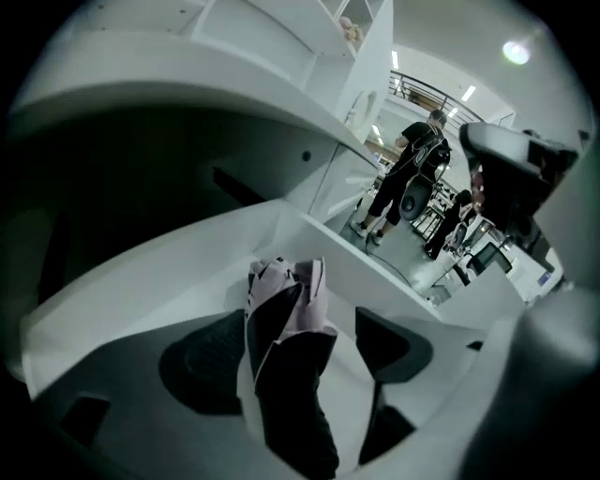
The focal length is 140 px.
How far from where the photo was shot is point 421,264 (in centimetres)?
171.0

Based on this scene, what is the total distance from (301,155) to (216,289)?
214 mm

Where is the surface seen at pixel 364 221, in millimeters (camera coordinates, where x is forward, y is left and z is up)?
(1541, -726, 213)

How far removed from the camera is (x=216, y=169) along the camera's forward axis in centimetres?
32.3

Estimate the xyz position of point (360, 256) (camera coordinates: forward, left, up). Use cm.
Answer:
(17.2, -7.6, -2.1)

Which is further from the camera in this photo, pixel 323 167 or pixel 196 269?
pixel 323 167

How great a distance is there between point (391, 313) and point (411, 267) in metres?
1.938

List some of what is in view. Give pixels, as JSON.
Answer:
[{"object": "folded umbrella", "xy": [282, 310]}]

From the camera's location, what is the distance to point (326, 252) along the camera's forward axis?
0.624ft

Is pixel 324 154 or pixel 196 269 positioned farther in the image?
pixel 324 154

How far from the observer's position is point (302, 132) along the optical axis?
17.5cm

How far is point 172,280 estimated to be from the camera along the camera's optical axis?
111 millimetres

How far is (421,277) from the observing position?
4.844ft

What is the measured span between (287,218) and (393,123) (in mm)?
4923

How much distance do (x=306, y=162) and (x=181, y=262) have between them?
0.200 metres

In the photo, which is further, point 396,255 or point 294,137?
point 396,255

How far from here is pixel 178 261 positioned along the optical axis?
0.358ft

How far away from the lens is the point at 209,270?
0.487 ft
